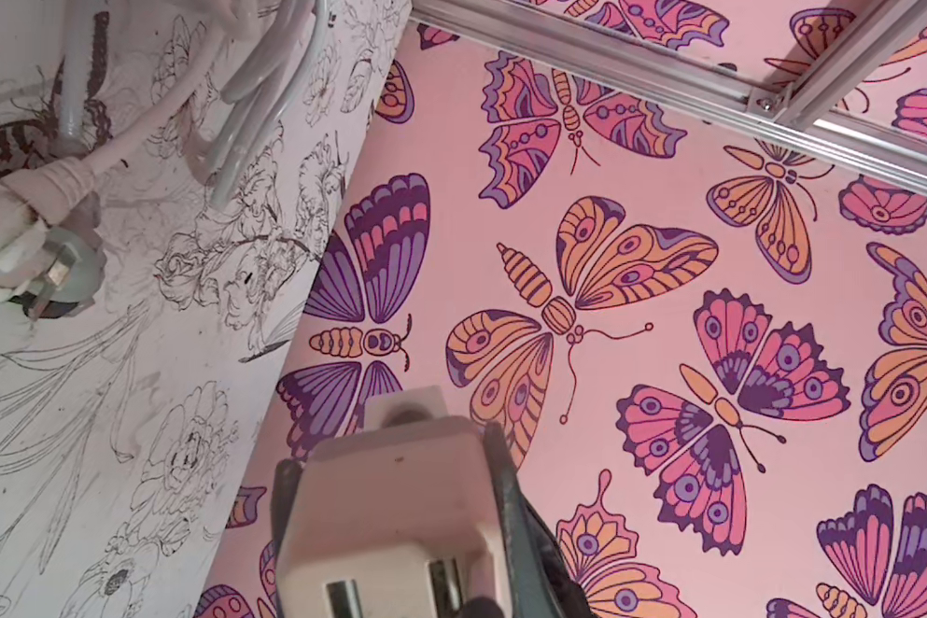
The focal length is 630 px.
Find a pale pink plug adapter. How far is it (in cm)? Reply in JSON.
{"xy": [394, 530], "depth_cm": 11.3}
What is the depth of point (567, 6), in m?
0.630
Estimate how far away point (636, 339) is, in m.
0.637
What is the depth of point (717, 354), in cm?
63.5
